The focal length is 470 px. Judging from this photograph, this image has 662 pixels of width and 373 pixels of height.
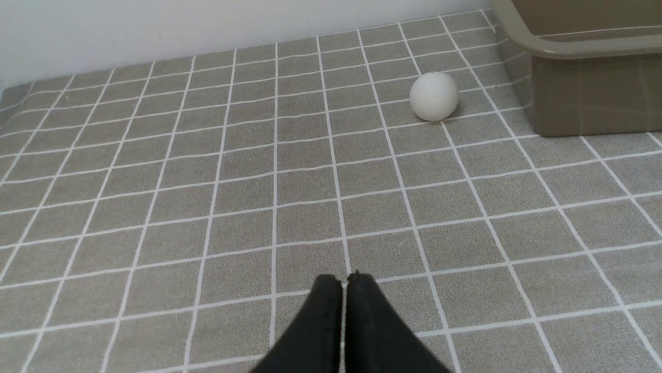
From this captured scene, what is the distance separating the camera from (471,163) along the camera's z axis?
0.357m

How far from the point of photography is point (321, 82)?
1.544ft

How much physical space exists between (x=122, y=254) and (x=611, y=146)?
36.4 cm

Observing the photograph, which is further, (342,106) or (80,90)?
(80,90)

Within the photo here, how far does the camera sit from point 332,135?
1.321ft

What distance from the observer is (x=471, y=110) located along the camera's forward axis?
1.336ft

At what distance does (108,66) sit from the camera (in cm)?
56.0

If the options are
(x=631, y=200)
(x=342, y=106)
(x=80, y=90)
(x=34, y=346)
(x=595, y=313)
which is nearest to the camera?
(x=595, y=313)

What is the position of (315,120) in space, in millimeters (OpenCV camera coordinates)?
(-16, -65, 423)

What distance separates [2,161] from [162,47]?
21.3 cm

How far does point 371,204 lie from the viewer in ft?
1.103

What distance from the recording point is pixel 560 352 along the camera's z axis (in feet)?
0.795

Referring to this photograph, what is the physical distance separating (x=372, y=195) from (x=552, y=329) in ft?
0.478

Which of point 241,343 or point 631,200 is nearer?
point 241,343

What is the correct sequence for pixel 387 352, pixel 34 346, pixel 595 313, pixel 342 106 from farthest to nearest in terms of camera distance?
pixel 342 106
pixel 34 346
pixel 595 313
pixel 387 352

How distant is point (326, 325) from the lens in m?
0.089

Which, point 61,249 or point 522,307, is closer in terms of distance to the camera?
point 522,307

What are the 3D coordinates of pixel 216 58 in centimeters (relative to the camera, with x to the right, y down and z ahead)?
(-13.4, -15.3, 53.7)

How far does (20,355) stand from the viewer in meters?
0.276

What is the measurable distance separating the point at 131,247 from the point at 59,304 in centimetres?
5.5

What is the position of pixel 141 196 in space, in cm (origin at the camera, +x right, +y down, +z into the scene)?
(-15.2, 0.3, 37.2)

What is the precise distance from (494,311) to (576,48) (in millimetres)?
166

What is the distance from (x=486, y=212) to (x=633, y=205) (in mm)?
93
